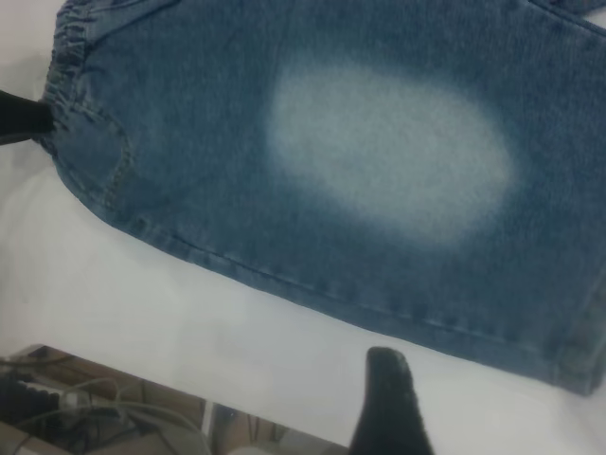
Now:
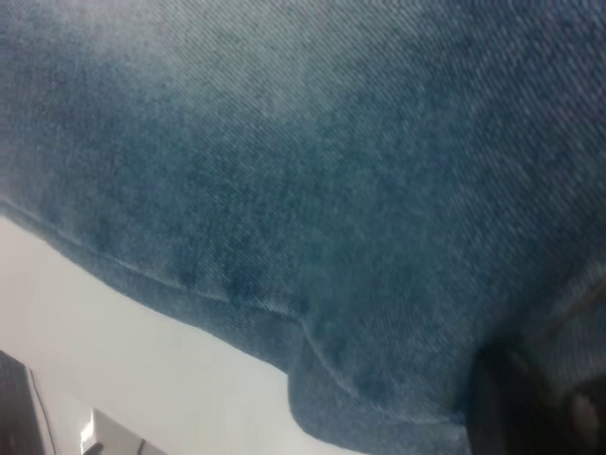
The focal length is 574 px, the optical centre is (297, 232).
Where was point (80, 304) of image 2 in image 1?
[282, 349]
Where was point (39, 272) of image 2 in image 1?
[254, 333]
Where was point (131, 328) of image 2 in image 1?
[317, 359]
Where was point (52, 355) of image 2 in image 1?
[248, 386]
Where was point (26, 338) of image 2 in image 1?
[228, 378]
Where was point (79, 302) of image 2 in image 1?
[281, 348]
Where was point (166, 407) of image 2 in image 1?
[333, 405]
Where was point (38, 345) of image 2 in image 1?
[237, 381]
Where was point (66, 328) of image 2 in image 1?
[266, 366]
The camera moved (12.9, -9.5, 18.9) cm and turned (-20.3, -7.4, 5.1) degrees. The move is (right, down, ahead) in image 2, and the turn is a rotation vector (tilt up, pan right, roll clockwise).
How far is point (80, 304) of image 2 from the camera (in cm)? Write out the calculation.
Same point in image 1: (282, 349)
Lens distortion: small
Without the rotation = (282, 349) rotated by (20.3, 7.4, -5.1) degrees = (358, 141)
Disparity in x = 358 - 80 = 278 px
Pixels from centre = 358 - 297 = 61 px
Depth = (focal length * move right - pixels from centre * move ahead) / disparity = (574 * 12.9 - 61 * 18.9) / 278 = (7404.6 - 1152.9) / 278 = 6251.7 / 278 = 22.5 cm
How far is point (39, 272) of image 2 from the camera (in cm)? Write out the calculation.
Same point in image 1: (254, 333)
Lens distortion: small
Without the rotation = (254, 333) rotated by (20.3, 7.4, -5.1) degrees = (329, 128)
Disparity in x = 329 - 39 = 290 px
Pixels from centre = 329 - 297 = 32 px
Depth = (focal length * move right - pixels from centre * move ahead) / disparity = (574 * 12.9 - 32 * 18.9) / 290 = (7404.6 - 604.8) / 290 = 6799.8 / 290 = 23.4 cm
